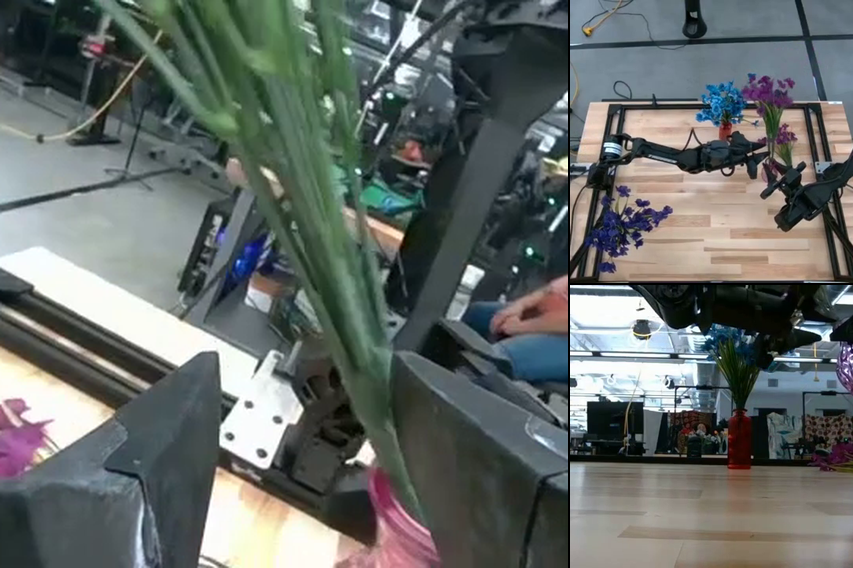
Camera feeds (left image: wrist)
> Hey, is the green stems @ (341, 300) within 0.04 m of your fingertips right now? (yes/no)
Yes.
